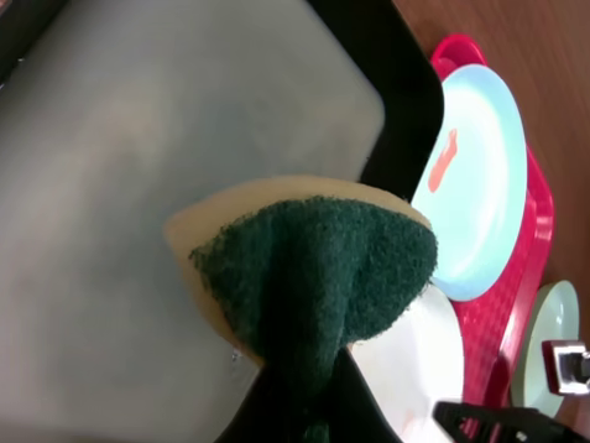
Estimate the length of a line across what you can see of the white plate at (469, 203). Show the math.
Physical size ≈ 18.5 cm
Edges: (445, 294), (500, 79)
Size in the image = sqrt((500 - 445)^2 + (294 - 79)^2) = 222 px
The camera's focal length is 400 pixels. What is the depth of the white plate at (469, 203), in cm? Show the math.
Depth = focal length * physical size / size in the image = 400 * 18.5 / 222 = 33.3 cm
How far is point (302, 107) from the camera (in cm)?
22.4
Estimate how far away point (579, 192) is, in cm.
56.4
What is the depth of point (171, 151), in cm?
17.8
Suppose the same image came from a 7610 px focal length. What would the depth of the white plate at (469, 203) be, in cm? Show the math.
Depth = focal length * physical size / size in the image = 7610 * 18.5 / 222 = 634.2 cm
